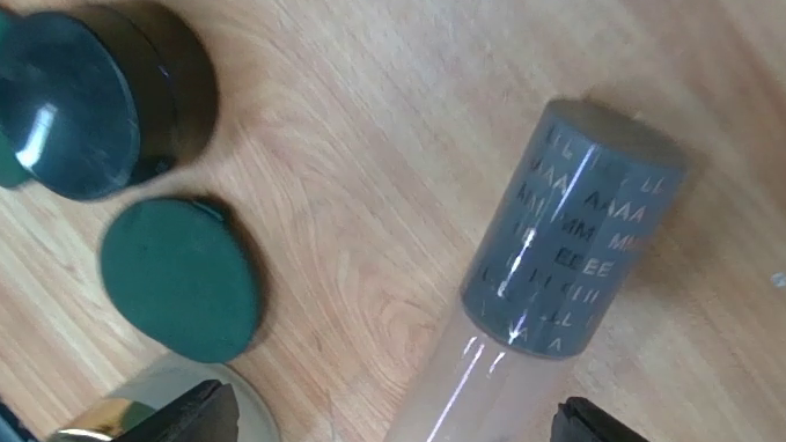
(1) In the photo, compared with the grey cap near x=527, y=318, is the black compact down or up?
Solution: up
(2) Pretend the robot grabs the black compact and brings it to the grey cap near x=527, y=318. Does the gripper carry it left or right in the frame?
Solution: right
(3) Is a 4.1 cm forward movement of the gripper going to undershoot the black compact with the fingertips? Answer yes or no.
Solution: yes
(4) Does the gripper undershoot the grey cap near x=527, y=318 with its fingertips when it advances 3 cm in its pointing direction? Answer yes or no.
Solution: no
